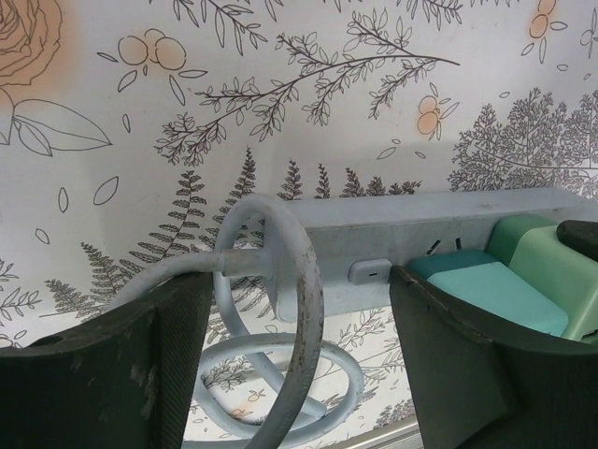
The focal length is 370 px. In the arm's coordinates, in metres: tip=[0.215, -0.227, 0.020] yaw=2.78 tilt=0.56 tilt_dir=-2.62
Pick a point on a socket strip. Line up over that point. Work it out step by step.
Socket strip: pixel (372, 229)
Where the gripper would land: (285, 253)
Gap right in the image ~ 0.024 m
Gap up in the image ~ 0.021 m
Image right, in the arm's axes = (cos(yaw), sin(yaw)) = (cos(2.78), sin(2.78)) = (-0.935, 0.354)
Image up, in the arm's axes = (-sin(yaw), cos(yaw)) = (-0.354, -0.935)
Move = gap right * image right + gap up * image up = 0.024 * (-0.935, 0.354) + 0.021 * (-0.354, -0.935) = (-0.030, -0.011) m
New position = tip + move = (0.215, -0.227) + (-0.030, -0.011) = (0.185, -0.238) m
Distance to move = sqrt((-0.030)**2 + (-0.011)**2) = 0.032 m
Lined up to begin with (within 0.02 m)? 0.032 >= 0.02, so no
